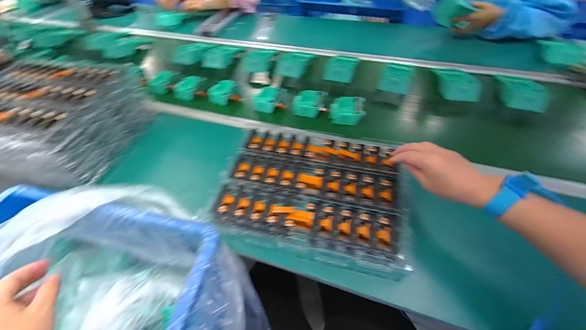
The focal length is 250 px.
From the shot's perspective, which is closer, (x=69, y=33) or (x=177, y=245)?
(x=177, y=245)

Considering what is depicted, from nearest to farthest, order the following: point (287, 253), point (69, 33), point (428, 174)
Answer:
point (428, 174)
point (287, 253)
point (69, 33)

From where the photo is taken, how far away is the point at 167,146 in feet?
2.42

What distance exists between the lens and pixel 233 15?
1237mm

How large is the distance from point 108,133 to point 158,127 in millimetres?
137

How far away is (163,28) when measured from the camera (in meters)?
1.21

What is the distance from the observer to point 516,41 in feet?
3.04

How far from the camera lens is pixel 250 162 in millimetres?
548

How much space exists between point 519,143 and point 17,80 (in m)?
1.42

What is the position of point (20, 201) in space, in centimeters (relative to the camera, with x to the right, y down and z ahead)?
(-55.9, 7.4, 50.9)

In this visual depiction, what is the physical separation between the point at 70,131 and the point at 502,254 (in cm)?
84.6

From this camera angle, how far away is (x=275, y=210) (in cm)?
46.3

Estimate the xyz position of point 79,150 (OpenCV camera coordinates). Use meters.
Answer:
(-0.463, -0.032, 0.537)

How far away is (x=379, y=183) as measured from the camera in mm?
492

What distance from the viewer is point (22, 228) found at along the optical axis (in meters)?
0.43

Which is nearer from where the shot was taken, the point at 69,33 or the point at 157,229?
the point at 157,229

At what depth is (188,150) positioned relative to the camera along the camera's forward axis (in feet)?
2.53

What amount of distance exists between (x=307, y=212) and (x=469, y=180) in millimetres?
256

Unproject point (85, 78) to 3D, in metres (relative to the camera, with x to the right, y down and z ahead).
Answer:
(-0.516, -0.214, 0.617)

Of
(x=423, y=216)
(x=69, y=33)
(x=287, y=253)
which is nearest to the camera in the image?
(x=287, y=253)

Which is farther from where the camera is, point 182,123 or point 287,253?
point 182,123

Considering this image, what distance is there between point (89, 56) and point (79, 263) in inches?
31.26

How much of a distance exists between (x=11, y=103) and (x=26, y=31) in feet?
3.37
